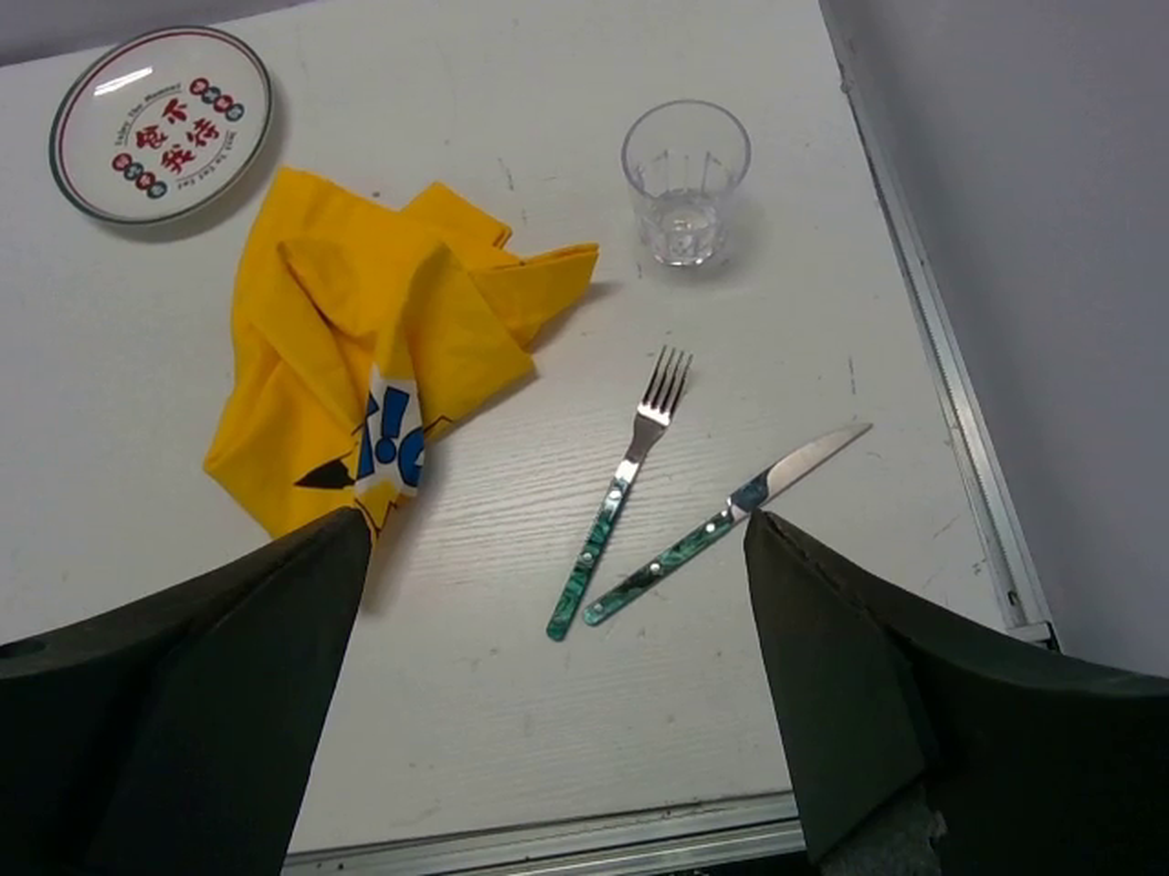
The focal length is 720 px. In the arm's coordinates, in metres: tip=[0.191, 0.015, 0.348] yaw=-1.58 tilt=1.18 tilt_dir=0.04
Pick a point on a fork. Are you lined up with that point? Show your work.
Fork: at (660, 402)
Going straight down, the gripper lands at: (635, 621)
Error right in the picture ~ 0.020 m
Error up in the picture ~ 0.151 m
Picture right, in the arm's axes = (cos(yaw), sin(yaw)) = (cos(-1.58), sin(-1.58)) = (-0.009, -1.000)
Picture up, in the arm's axes = (-sin(yaw), cos(yaw)) = (1.000, -0.009)
Move = error right * picture right + error up * picture up = 0.020 * (-0.009, -1.000) + 0.151 * (1.000, -0.009) = (0.151, -0.021) m
Target = tip + move = (0.191, 0.015) + (0.151, -0.021) = (0.342, -0.006) m
Distance to move = sqrt(0.151**2 + (-0.021)**2) = 0.152 m
Lined up (within 0.02 m)? 0.152 >= 0.02, so no
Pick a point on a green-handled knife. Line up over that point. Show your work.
Green-handled knife: at (817, 451)
Going straight down, the gripper lands at: (635, 621)
Error right in the picture ~ 0.126 m
Error up in the picture ~ 0.113 m
Picture right, in the arm's axes = (cos(yaw), sin(yaw)) = (cos(-1.58), sin(-1.58)) = (-0.009, -1.000)
Picture up, in the arm's axes = (-sin(yaw), cos(yaw)) = (1.000, -0.009)
Move = error right * picture right + error up * picture up = 0.126 * (-0.009, -1.000) + 0.113 * (1.000, -0.009) = (0.112, -0.127) m
Target = tip + move = (0.191, 0.015) + (0.112, -0.127) = (0.303, -0.112) m
Distance to move = sqrt(0.112**2 + (-0.127)**2) = 0.169 m
Lined up before the move (within 0.02 m)? 0.169 >= 0.02, so no
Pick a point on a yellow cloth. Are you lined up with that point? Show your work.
Yellow cloth: at (331, 393)
Going straight down, the gripper lands at: (635, 621)
Error right in the picture ~ -0.203 m
Error up in the picture ~ 0.148 m
Picture right, in the arm's axes = (cos(yaw), sin(yaw)) = (cos(-1.58), sin(-1.58)) = (-0.009, -1.000)
Picture up, in the arm's axes = (-sin(yaw), cos(yaw)) = (1.000, -0.009)
Move = error right * picture right + error up * picture up = -0.203 * (-0.009, -1.000) + 0.148 * (1.000, -0.009) = (0.150, 0.202) m
Target = tip + move = (0.191, 0.015) + (0.150, 0.202) = (0.341, 0.217) m
Distance to move = sqrt(0.150**2 + 0.202**2) = 0.252 m
Lined up (within 0.02 m)? 0.252 >= 0.02, so no
